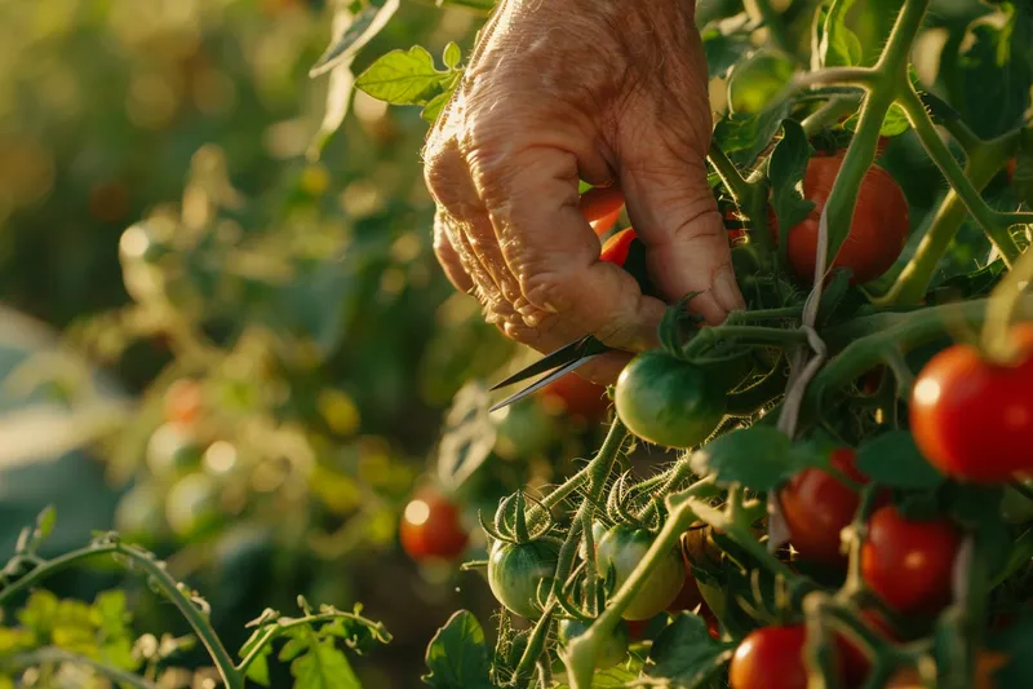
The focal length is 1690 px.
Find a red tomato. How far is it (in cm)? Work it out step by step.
Pixel: (864, 229)
Edge pixels: (772, 234), (907, 213)
Size in the image = √((907 - 772)² + (234 - 213)²) = 137 px
Actual size ≈ 5.3 cm
Distance from the camera = focal length × actual size / size in the image = 1690 × 5.3 / 137 = 65.4 cm
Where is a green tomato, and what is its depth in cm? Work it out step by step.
Pixel: (669, 400)
Edge pixels: (617, 380), (721, 420)
Size in the image = √((721 - 617)² + (420 - 380)²) = 111 px
Actual size ≈ 3.7 cm
Distance from the camera = focal length × actual size / size in the image = 1690 × 3.7 / 111 = 56.3 cm
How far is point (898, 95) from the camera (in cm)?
62.4
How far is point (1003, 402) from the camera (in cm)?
46.7
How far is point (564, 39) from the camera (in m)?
0.683
